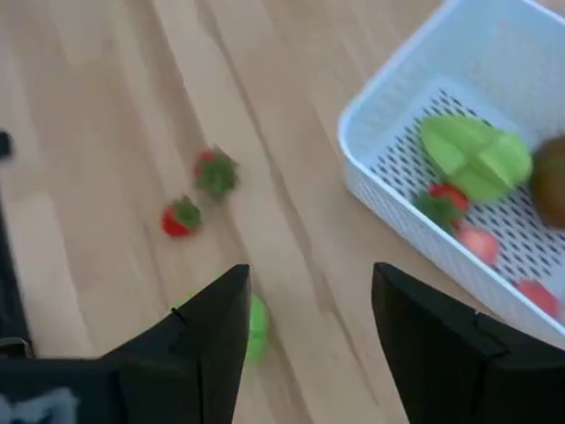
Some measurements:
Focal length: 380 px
how far away is the spot at pixel x=559, y=187 from the camera in this shot
I need it in cm.
It's roughly 24.3 cm from the lens.
Which of these two is further from the camera: the spot at pixel x=536, y=276, the spot at pixel x=70, y=205?
Probably the spot at pixel x=70, y=205.
please estimate depth for the spot at pixel x=450, y=201
I need it in cm.
26.1 cm or so.
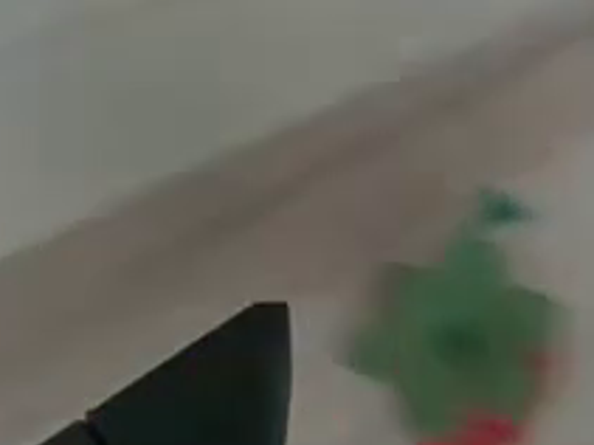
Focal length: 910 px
how far away is the spot at pixel x=505, y=305 from the camera in this shot
I need it in cm.
It's roughly 13.5 cm from the lens.
please estimate depth for the spot at pixel x=586, y=246
I need it in cm.
13.7 cm or so.
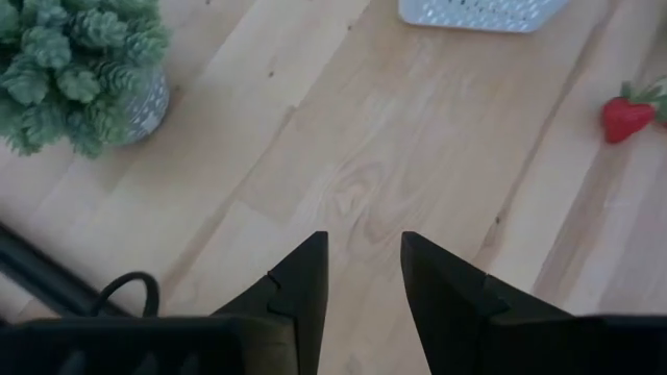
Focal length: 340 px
how far away is the spot at pixel x=511, y=269 from the camera in this shot
I need it in cm.
It's roughly 25.8 cm from the lens.
please estimate depth for the spot at pixel x=607, y=22
I need it in cm.
29.6 cm or so.
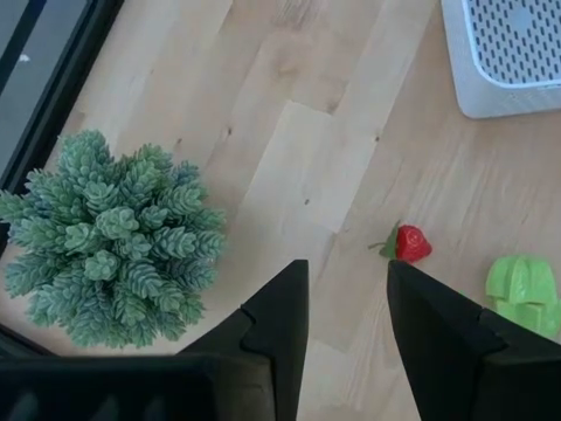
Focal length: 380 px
how far away is the spot at pixel x=21, y=214 from the camera in this shot
I need it in cm.
It's roughly 25.4 cm from the lens.
please estimate depth for the spot at pixel x=278, y=370
I need it in cm.
6.5 cm or so.
